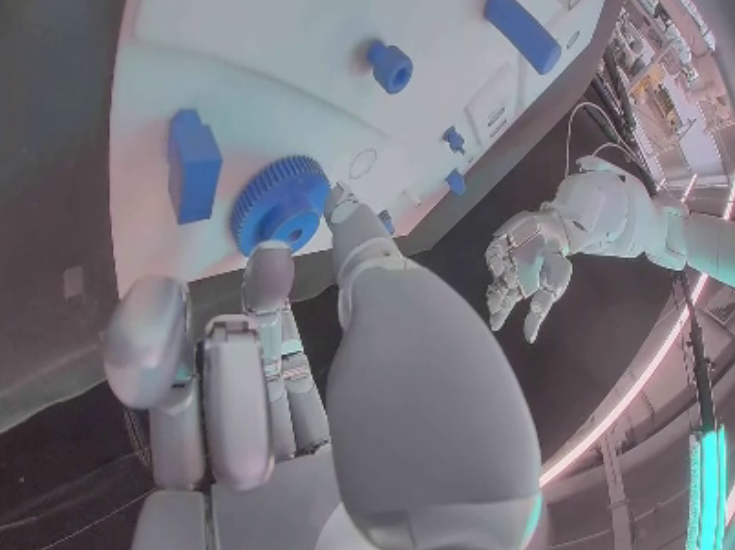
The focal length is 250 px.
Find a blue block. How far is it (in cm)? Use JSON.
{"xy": [192, 167], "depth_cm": 5.7}
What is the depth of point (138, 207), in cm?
7.7
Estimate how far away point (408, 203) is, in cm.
27.9
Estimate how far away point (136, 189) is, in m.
0.071
